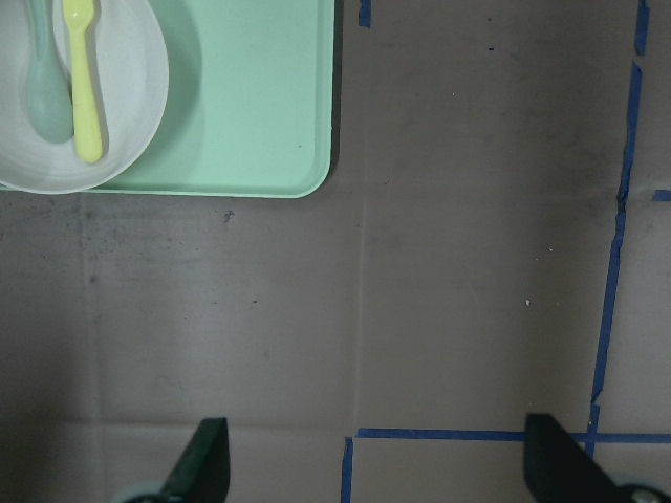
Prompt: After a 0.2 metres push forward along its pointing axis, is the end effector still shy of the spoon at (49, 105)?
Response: yes

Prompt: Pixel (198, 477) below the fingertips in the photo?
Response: yes

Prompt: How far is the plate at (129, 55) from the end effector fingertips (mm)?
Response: 386 millimetres

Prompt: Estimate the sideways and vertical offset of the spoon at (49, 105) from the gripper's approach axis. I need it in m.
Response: left 0.261 metres, up 0.154 metres

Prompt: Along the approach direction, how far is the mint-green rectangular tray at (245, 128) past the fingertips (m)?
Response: 0.279 metres

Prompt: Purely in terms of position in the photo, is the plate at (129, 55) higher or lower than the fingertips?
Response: higher

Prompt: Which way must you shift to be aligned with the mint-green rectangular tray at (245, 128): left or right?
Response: left

